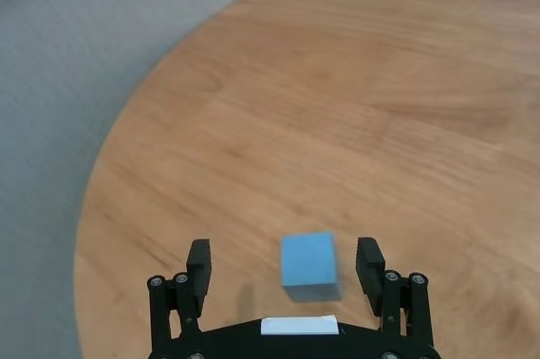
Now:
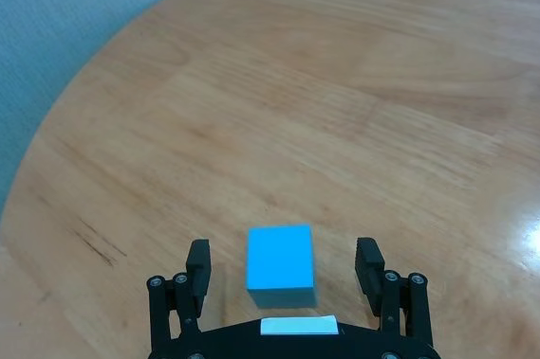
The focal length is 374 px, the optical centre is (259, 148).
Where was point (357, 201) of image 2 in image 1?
[373, 208]
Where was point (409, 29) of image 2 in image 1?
[419, 46]
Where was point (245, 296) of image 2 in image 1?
[281, 292]
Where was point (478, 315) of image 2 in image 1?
[479, 303]
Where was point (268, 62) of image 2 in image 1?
[291, 85]
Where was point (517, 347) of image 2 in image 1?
[512, 329]
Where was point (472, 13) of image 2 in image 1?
[478, 27]
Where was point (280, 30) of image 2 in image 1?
[301, 54]
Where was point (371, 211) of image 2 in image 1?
[386, 217]
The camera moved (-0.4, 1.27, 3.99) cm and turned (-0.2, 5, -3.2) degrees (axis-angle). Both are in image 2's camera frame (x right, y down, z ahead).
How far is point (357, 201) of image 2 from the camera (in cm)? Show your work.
In image 1: (373, 208)
Lens distortion: small
With the camera's turn undone = (373, 208) rotated by (0.2, -5, 3.2) degrees = (335, 211)
Shift in x = 335 - 357 = -22 px
Pixels from centre = 335 - 259 = 76 px
Depth = (focal length * move right - pixels from centre * move ahead) / shift = (374 * (-0.4) - 76 * 3.99) / (-22) = (-149.6 - 303.24) / (-22) = -452.84 / (-22) = 20.6 cm
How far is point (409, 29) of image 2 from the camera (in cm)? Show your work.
In image 1: (419, 46)
Lens distortion: small
With the camera's turn undone = (419, 46) rotated by (0.2, -5, 3.2) degrees = (387, 56)
Shift in y = 56 - 29 = 27 px
Pixels from centre = 56 - 148 = -92 px
Depth = (focal length * move down - pixels from centre * move ahead) / shift = (374 * 1.27 - (-92) * 3.99) / 27 = (474.98 - (-367.08)) / 27 = 842.06 / 27 = 31.2 cm
